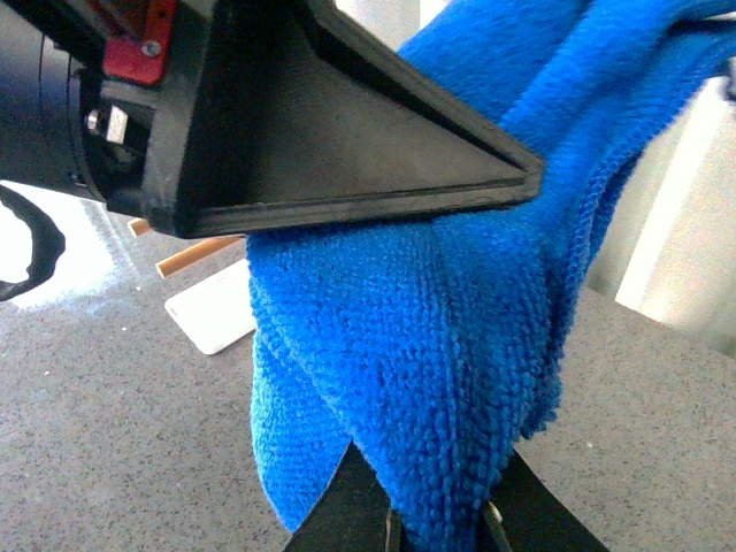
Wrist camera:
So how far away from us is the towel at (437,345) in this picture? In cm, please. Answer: about 7 cm
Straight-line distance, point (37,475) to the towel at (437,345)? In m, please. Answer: about 0.48 m
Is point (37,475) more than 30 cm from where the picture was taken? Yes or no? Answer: yes
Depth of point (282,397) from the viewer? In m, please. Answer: about 0.11 m
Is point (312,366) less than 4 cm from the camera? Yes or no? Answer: no
